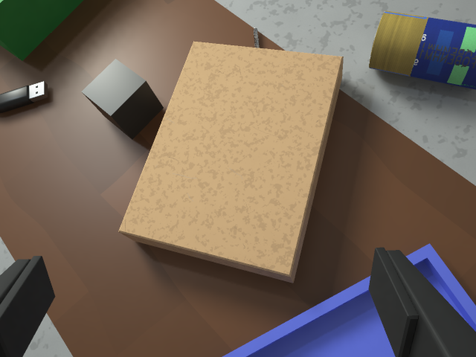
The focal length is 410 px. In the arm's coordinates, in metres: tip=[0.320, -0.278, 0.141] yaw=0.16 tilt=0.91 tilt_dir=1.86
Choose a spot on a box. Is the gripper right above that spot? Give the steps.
Box: at (238, 158)
Spot straight below the gripper: (263, 309)
Offset right in the picture ≈ -0.007 m
Offset up in the picture ≈ 0.078 m
Picture right, in the arm's axes = (cos(yaw), sin(yaw)) = (cos(0.16), sin(0.16)) = (0.987, 0.159)
Picture up, in the arm's axes = (-sin(yaw), cos(yaw)) = (-0.159, 0.987)
Move = offset right × picture right + offset up × picture up = -0.007 × (0.987, 0.159) + 0.078 × (-0.159, 0.987) = (-0.019, 0.076) m
Target = tip + move = (0.320, -0.278) + (-0.019, 0.076) = (0.301, -0.202) m
Distance to move = √((-0.019)² + 0.076²) = 0.078 m
Lined up (within 0.02 m)? 0.078 ≥ 0.02, so no
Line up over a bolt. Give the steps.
Bolt: at (256, 38)
Spot straight below the gripper: (263, 309)
Offset right in the picture ≈ 0.004 m
Offset up in the picture ≈ 0.176 m
Picture right, in the arm's axes = (cos(yaw), sin(yaw)) = (cos(0.16), sin(0.16)) = (0.987, 0.159)
Picture up, in the arm's axes = (-sin(yaw), cos(yaw)) = (-0.159, 0.987)
Move = offset right × picture right + offset up × picture up = 0.004 × (0.987, 0.159) + 0.176 × (-0.159, 0.987) = (-0.024, 0.174) m
Target = tip + move = (0.320, -0.278) + (-0.024, 0.174) = (0.296, -0.104) m
Distance to move = √((-0.024)² + 0.174²) = 0.176 m
Lined up before moving (within 0.02 m)? 0.176 ≥ 0.02, so no
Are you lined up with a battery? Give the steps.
Battery: at (425, 48)
Spot straight below the gripper: (263, 309)
Offset right in the picture ≈ 0.099 m
Offset up in the picture ≈ 0.128 m
Picture right, in the arm's axes = (cos(yaw), sin(yaw)) = (cos(0.16), sin(0.16)) = (0.987, 0.159)
Picture up, in the arm's axes = (-sin(yaw), cos(yaw)) = (-0.159, 0.987)
Move = offset right × picture right + offset up × picture up = 0.099 × (0.987, 0.159) + 0.128 × (-0.159, 0.987) = (0.077, 0.142) m
Target = tip + move = (0.320, -0.278) + (0.077, 0.142) = (0.397, -0.136) m
Distance to move = √(0.077² + 0.142²) = 0.162 m
Lined up (within 0.02 m)? 0.162 ≥ 0.02, so no
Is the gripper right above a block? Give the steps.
Block: at (123, 98)
Spot straight below the gripper: (263, 309)
Offset right in the picture ≈ -0.075 m
Offset up in the picture ≈ 0.121 m
Picture right, in the arm's axes = (cos(yaw), sin(yaw)) = (cos(0.16), sin(0.16)) = (0.987, 0.159)
Picture up, in the arm's axes = (-sin(yaw), cos(yaw)) = (-0.159, 0.987)
Move = offset right × picture right + offset up × picture up = -0.075 × (0.987, 0.159) + 0.121 × (-0.159, 0.987) = (-0.093, 0.108) m
Target = tip + move = (0.320, -0.278) + (-0.093, 0.108) = (0.227, -0.170) m
Distance to move = √((-0.093)² + 0.108²) = 0.143 m
Lined up (within 0.02 m)? 0.143 ≥ 0.02, so no
